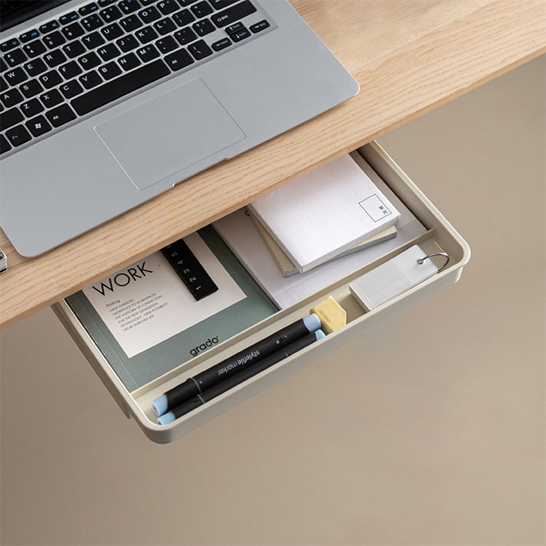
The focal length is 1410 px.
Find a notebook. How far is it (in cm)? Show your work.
Pixel: (324, 212)
Edges: (265, 228), (386, 197)
Apparent size = sqrt((386 - 265)^2 + (228 - 197)^2) = 125 px
Real size ≈ 10.3 cm
Distance = focal length * real size / apparent size = 1410 * 10.3 / 125 = 116.2 cm
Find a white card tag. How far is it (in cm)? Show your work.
Pixel: (392, 277)
Edges: (354, 297), (430, 259)
Apparent size = sqrt((430 - 354)^2 + (297 - 259)^2) = 85 px
Real size ≈ 6.8 cm
Distance = focal length * real size / apparent size = 1410 * 6.8 / 85 = 112.8 cm
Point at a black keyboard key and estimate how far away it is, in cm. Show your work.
Pixel: (119, 87)
Edges: (74, 108), (166, 65)
Apparent size = sqrt((166 - 74)^2 + (108 - 65)^2) = 102 px
Real size ≈ 7.8 cm
Distance = focal length * real size / apparent size = 1410 * 7.8 / 102 = 107.8 cm
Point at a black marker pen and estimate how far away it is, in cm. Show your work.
Pixel: (235, 364)
Edges: (154, 408), (318, 318)
Apparent size = sqrt((318 - 154)^2 + (408 - 318)^2) = 187 px
Real size ≈ 14.8 cm
Distance = focal length * real size / apparent size = 1410 * 14.8 / 187 = 111.6 cm
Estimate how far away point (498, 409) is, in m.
1.466
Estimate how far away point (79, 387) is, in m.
1.427
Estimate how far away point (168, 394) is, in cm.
110.5
